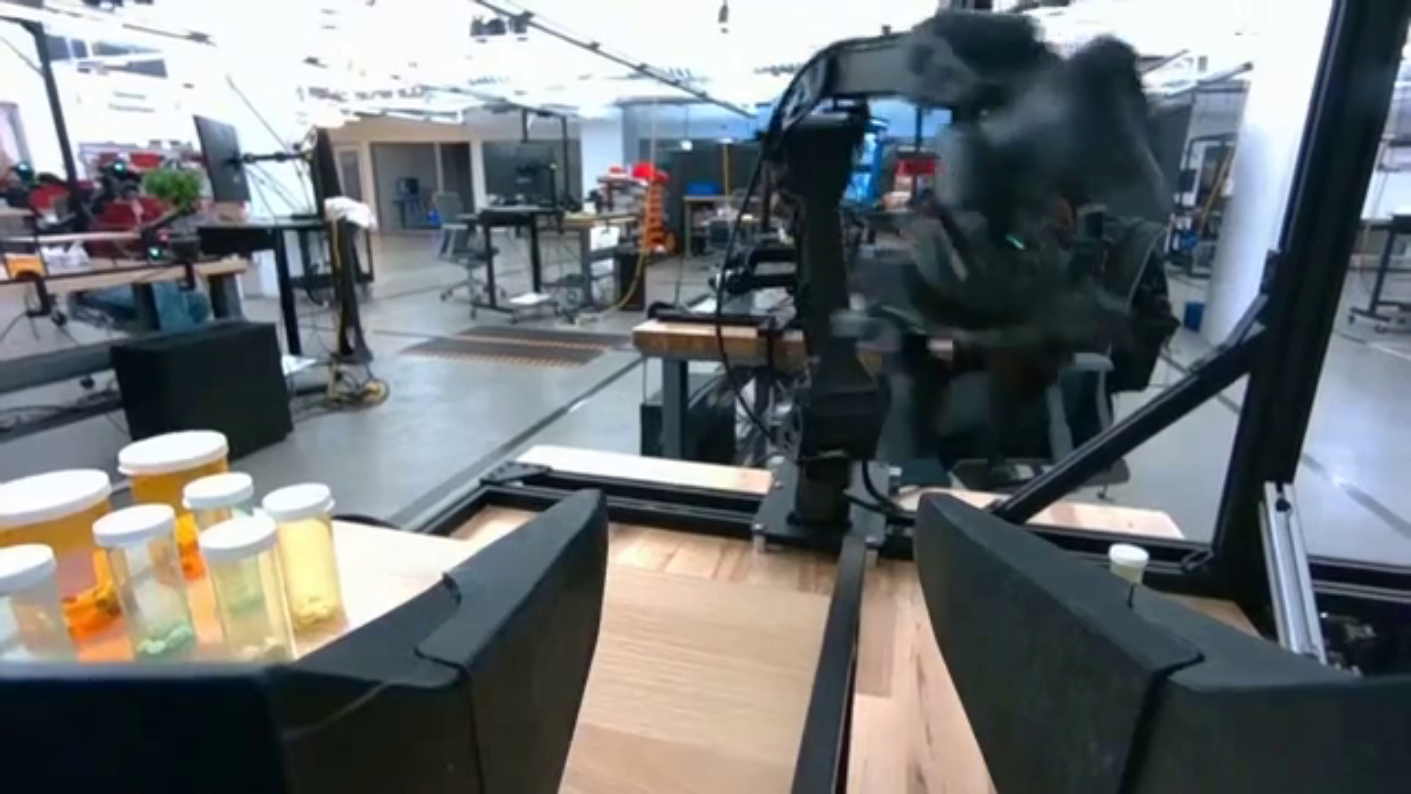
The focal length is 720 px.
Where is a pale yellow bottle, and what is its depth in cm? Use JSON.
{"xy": [296, 506], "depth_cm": 30.6}
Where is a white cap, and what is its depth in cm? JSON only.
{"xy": [168, 453], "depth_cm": 35.2}
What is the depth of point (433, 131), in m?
5.246
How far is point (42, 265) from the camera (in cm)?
273.2
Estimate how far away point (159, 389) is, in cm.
272.2
